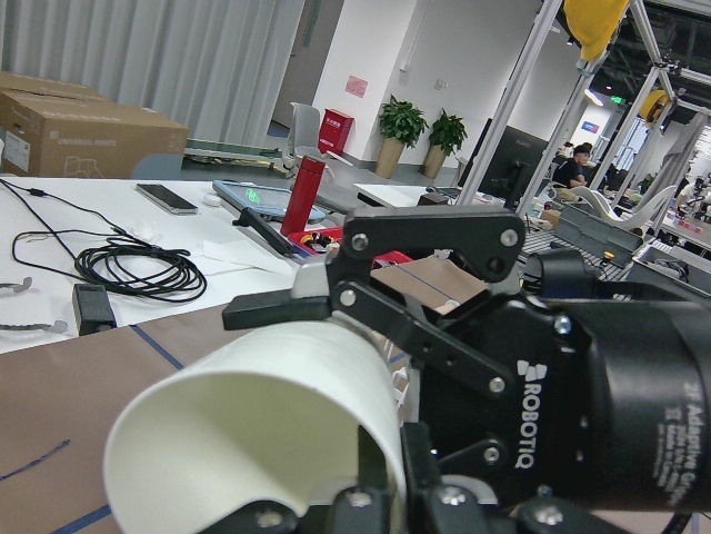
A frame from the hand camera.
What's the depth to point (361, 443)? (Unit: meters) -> It's about 0.142 m away.
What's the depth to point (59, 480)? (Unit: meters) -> It's about 0.453 m away.
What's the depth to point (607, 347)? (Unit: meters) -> It's about 0.161 m away.
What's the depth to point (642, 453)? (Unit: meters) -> It's about 0.150 m away.
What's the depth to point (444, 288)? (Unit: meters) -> It's about 1.227 m away.
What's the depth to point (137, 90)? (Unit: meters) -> It's about 3.677 m away.
